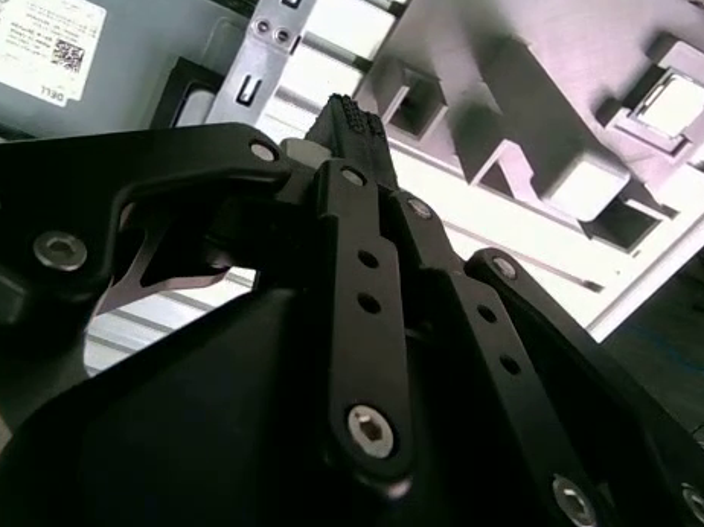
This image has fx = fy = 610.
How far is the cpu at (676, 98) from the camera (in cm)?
34.7
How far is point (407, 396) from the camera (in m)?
0.071
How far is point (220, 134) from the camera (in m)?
0.116
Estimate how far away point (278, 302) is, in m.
0.088
